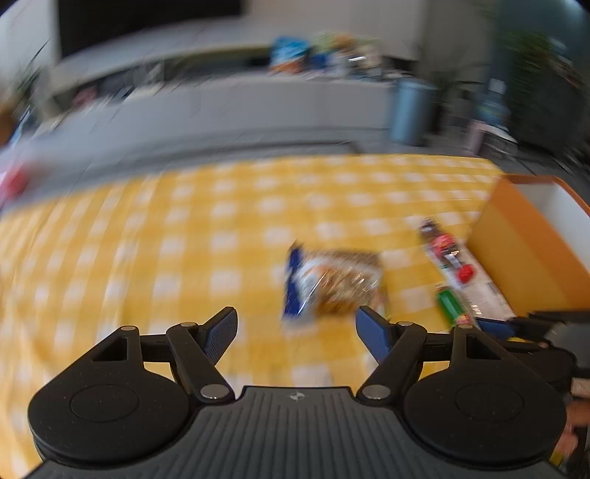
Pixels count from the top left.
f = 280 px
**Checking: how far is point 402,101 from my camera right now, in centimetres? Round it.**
128 cm.

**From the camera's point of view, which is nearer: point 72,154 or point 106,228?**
Point 106,228.

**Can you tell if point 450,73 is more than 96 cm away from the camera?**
Yes.

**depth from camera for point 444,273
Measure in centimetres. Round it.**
28 cm.

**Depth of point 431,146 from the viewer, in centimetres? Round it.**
144 cm.

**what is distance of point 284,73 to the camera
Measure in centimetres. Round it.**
136 cm.

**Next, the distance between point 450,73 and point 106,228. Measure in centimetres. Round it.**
201 cm.

